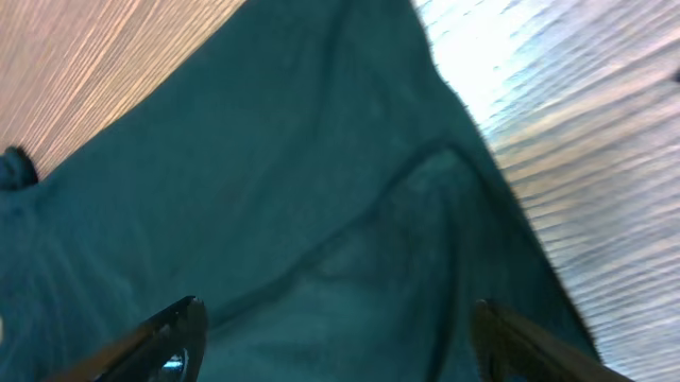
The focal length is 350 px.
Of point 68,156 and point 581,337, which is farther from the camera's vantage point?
point 68,156

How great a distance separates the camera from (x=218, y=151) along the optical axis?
25.0 cm

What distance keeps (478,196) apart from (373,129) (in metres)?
0.069

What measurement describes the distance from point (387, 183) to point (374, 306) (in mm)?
81

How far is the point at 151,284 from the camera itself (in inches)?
12.14

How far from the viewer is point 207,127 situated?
9.86 inches

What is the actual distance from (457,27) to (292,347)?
0.235 metres

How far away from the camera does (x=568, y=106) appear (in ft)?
0.528

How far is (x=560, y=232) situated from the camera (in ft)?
0.562

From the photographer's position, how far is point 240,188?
24.8 centimetres

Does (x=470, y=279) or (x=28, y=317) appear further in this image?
(x=28, y=317)

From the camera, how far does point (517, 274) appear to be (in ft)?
0.599

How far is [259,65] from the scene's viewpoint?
224 millimetres

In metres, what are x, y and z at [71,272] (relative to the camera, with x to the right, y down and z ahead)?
(-0.279, 0.087, 0.359)

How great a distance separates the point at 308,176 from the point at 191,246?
0.415ft

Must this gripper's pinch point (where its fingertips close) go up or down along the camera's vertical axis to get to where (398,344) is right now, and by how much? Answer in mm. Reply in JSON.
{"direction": "down", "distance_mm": 64}

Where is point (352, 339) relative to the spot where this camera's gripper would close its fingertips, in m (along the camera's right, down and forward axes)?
(0.011, 0.066, 0.137)

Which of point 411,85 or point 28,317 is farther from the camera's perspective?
point 28,317

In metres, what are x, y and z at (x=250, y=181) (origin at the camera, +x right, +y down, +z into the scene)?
(-0.061, -0.005, 0.243)

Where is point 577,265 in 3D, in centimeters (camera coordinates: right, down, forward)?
(12.0, 3.8, 17.1)

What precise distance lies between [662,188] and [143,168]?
334 millimetres

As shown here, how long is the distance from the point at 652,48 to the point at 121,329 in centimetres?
44.6

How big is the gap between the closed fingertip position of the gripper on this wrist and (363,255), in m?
0.124

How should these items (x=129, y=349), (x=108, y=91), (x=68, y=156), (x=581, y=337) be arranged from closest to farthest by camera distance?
1. (x=129, y=349)
2. (x=581, y=337)
3. (x=108, y=91)
4. (x=68, y=156)

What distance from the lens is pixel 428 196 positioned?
0.638ft

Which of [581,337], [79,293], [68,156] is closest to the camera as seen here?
[581,337]

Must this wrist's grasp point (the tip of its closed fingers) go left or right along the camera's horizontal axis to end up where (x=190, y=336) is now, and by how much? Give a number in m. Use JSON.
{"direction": "left", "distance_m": 0.037}
